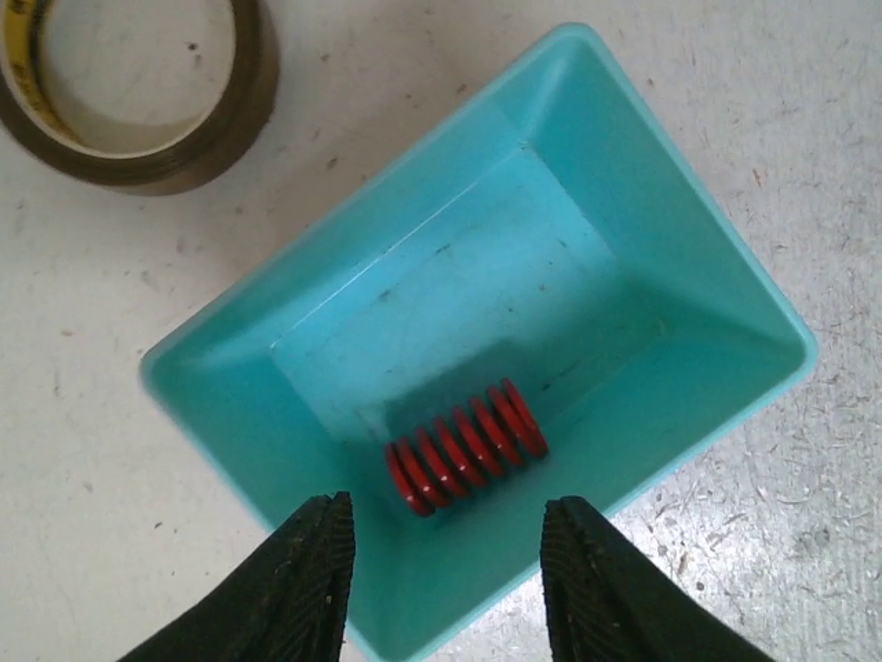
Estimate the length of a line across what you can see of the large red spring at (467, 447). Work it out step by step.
Actual span ≈ 5.0 cm
Edge pixels: (397, 486), (530, 413)
Span in pixels = √((530 - 397)² + (486 - 413)²) = 152 px
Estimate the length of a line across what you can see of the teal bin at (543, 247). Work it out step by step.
Actual span ≈ 14.1 cm
Edge pixels: (270, 527), (701, 185)
Span in pixels = √((701 - 270)² + (527 - 185)²) = 550 px
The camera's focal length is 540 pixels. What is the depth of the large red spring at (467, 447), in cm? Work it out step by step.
Distance from the camera = focal length × actual span / span in pixels = 540 × 5.0 / 152 = 17.8 cm
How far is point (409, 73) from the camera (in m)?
0.20
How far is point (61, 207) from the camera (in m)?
0.20
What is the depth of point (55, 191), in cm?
20.1
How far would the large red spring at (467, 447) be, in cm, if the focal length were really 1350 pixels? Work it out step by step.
Distance from the camera = focal length × actual span / span in pixels = 1350 × 5.0 / 152 = 44.4 cm
